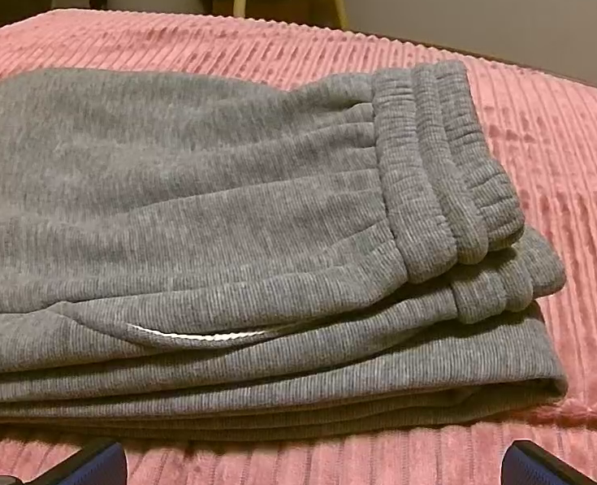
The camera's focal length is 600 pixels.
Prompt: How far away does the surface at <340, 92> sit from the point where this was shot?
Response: 0.275 meters

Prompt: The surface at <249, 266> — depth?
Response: 0.215 meters

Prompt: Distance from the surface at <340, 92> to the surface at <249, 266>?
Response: 0.105 meters

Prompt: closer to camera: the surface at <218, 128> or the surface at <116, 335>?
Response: The surface at <116, 335>

